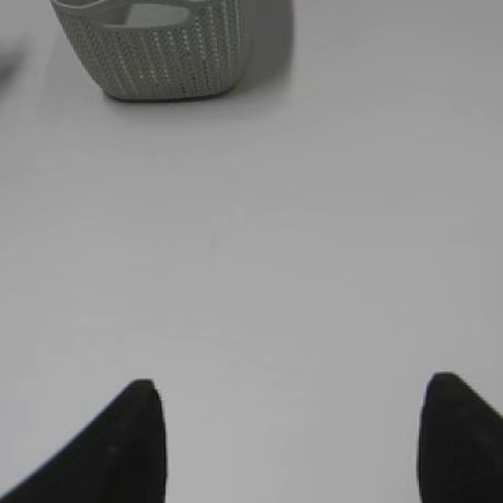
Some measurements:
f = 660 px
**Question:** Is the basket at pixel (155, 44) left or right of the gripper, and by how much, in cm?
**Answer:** For the basket at pixel (155, 44): 9.3cm left.

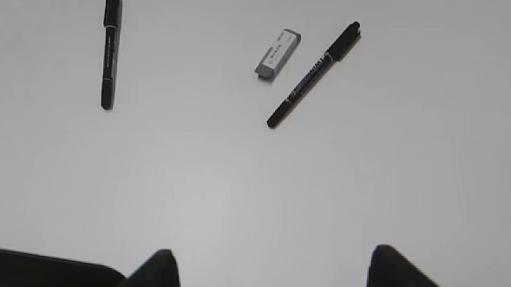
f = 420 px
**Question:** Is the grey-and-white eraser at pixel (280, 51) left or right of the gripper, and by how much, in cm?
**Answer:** For the grey-and-white eraser at pixel (280, 51): 1.1cm right.

